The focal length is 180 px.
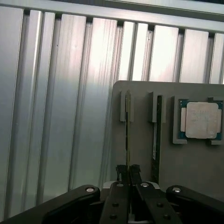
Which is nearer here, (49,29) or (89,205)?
(89,205)

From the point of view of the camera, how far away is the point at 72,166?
235 mm

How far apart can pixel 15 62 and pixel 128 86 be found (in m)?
0.15

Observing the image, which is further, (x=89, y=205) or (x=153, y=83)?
(x=153, y=83)

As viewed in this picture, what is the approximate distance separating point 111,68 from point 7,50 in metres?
0.14

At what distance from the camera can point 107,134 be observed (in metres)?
0.23

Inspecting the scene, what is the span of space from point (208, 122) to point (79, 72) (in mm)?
169

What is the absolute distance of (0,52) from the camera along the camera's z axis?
0.24 metres

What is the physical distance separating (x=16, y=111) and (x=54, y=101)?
52 millimetres

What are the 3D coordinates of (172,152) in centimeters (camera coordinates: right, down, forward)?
(7.6, 5.1, 22.9)

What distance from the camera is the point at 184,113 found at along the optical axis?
0.711 feet

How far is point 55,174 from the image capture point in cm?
23.5

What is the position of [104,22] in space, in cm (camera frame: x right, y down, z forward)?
(-0.9, -11.5, 23.5)

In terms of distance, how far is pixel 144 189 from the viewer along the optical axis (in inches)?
4.02

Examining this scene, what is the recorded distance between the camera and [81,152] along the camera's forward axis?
235mm

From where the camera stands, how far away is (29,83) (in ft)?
0.77
